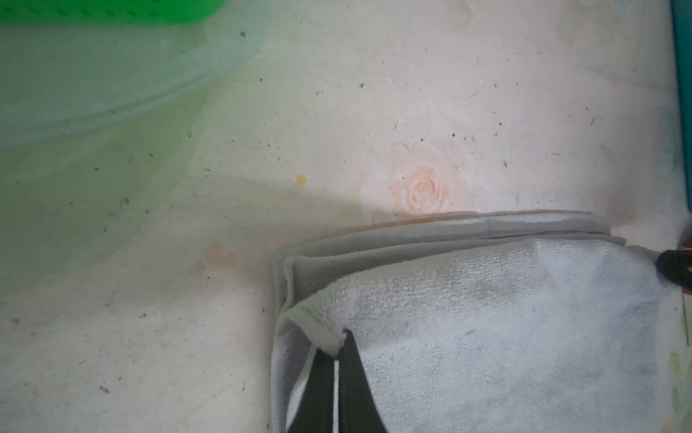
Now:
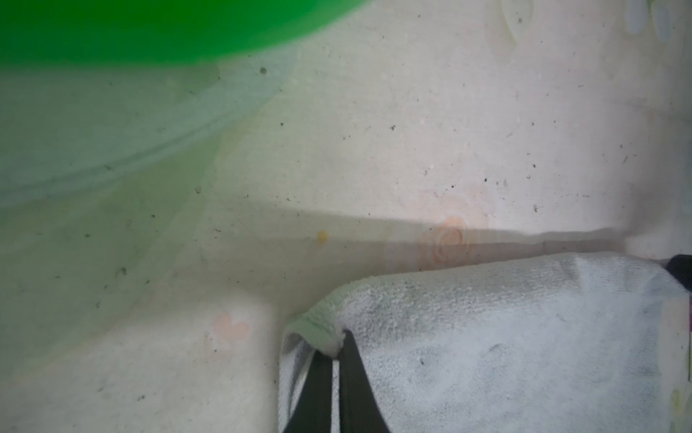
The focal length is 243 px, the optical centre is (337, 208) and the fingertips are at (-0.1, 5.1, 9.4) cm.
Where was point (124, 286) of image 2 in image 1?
[127, 214]
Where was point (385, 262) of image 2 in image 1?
[362, 206]
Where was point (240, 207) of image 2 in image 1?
[226, 150]
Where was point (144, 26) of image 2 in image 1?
out of view
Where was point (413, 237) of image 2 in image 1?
[387, 185]
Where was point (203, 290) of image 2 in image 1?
[196, 221]
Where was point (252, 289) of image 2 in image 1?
[239, 224]
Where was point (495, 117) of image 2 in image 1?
[458, 78]
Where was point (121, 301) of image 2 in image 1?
[125, 227]
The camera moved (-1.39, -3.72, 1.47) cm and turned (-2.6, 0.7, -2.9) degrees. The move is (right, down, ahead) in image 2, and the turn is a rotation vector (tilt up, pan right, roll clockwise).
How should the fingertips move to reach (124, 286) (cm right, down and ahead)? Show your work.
Same point in image 1: (127, 214)
Lens distortion: small
With the camera's turn undone = (127, 214) rotated by (2.6, -0.7, 2.9) degrees = (122, 192)
Disparity in y = 192 − 286 = -94 px
Pixels from centre = 192 − 208 = -16 px
Depth = (focal length × move down − pixels from centre × move ahead) ÷ disparity = (243 × (-3.72) − (-16) × 1.47) ÷ (-94) = (-903.96 − (-23.52)) ÷ (-94) = -880.44 ÷ (-94) = 9.4 cm
Right of the camera ≈ -8.2 cm
Down from the camera ≈ 2.8 cm
Offset = (right, down, depth) − fingertips = (-8.2, 2.8, 9.4) − (-0.1, 5.1, 9.4) = (-8.1, -2.3, 0.0) cm
Would the fingertips close on that exact spot? no
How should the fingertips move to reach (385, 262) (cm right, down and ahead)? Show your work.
Same point in image 1: (362, 206)
Lens distortion: small
With the camera's turn undone = (362, 206) rotated by (2.6, -0.7, 2.9) degrees = (359, 196)
Disparity in y = 196 − 262 = -66 px
Pixels from centre = 196 − 208 = -12 px
Depth = (focal length × move down − pixels from centre × move ahead) ÷ disparity = (243 × (-3.72) − (-12) × 1.47) ÷ (-66) = (-903.96 − (-17.64)) ÷ (-66) = -886.32 ÷ (-66) = 13.4 cm
Right of the camera ≈ 2.6 cm
Down from the camera ≈ 2.8 cm
Offset = (right, down, depth) − fingertips = (2.6, 2.8, 13.4) − (-0.1, 5.1, 9.4) = (2.7, -2.3, 4.0) cm
Would the fingertips close on that exact spot? no
